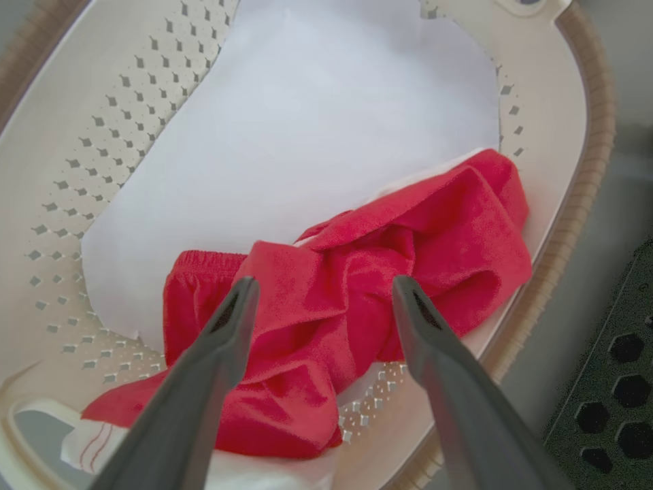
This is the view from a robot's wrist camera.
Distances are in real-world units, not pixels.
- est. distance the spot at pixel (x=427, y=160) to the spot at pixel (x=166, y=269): 197 mm.
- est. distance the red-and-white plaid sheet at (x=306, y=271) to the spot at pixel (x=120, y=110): Red-and-white plaid sheet not found.
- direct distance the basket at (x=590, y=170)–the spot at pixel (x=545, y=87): 58 mm.
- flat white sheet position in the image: (x=305, y=136)
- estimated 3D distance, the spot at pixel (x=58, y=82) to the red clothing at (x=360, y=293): 164 mm.
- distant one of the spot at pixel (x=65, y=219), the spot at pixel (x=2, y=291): The spot at pixel (x=65, y=219).
